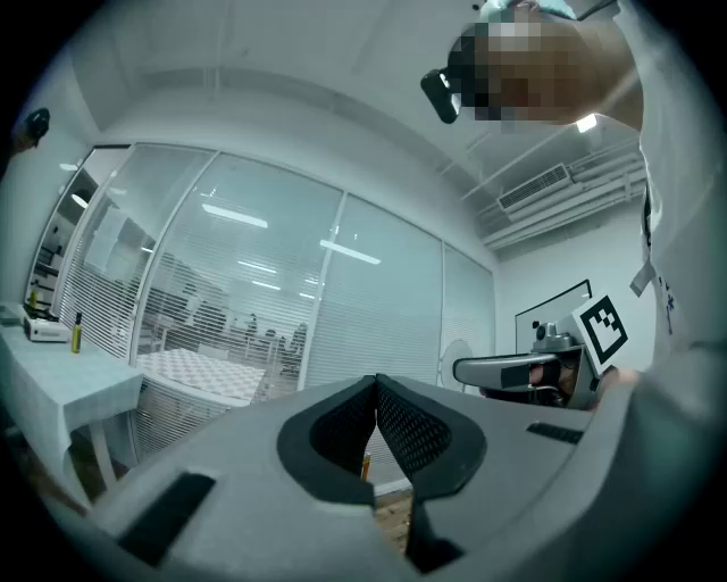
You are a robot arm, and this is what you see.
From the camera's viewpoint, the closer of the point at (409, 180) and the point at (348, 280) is the point at (348, 280).
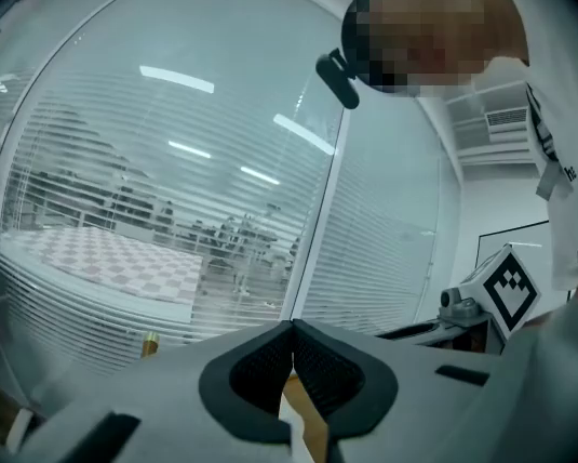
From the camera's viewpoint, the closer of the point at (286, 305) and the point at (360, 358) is the point at (360, 358).
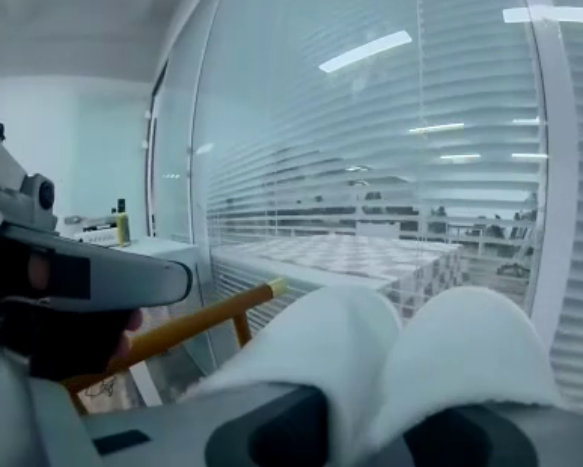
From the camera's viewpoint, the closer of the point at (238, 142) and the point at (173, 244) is the point at (238, 142).
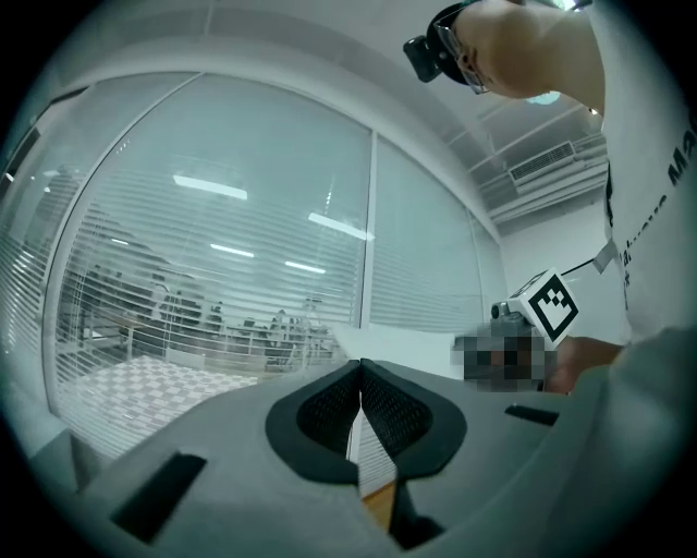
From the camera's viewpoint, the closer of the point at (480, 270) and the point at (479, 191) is the point at (480, 270).
